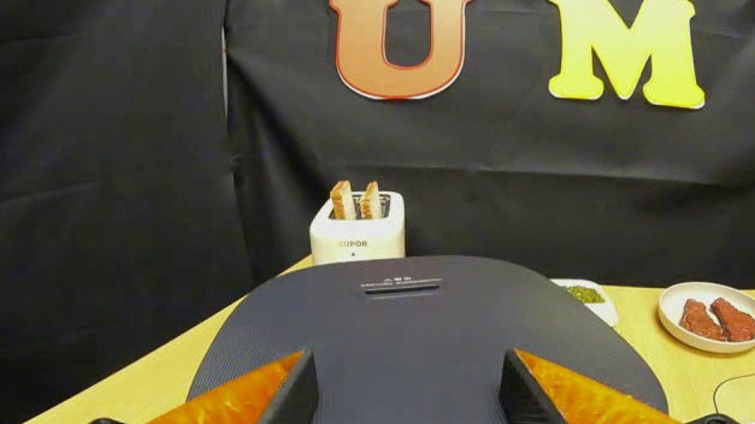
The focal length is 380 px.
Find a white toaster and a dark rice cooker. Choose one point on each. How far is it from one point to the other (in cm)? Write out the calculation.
White toaster: pixel (358, 228), depth ≈ 46.1 cm
Dark rice cooker: pixel (423, 333), depth ≈ 18.7 cm
Gap across the image ≈ 8.7 cm
Depth gap = 46.1 − 18.7 = 27.4 cm
Straight-line distance = √(gap across the image² + depth gap²) = √(8.7² + 27.4²) = 28.7 cm
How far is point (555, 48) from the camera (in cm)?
62.7
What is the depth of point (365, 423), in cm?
12.4
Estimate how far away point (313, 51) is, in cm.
72.0
